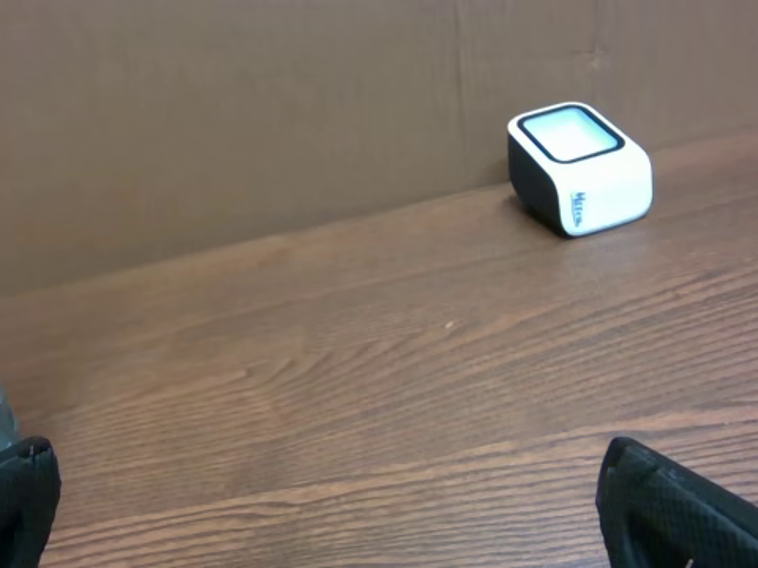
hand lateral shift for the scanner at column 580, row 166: right by 0.226 m
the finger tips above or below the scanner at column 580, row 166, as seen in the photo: below
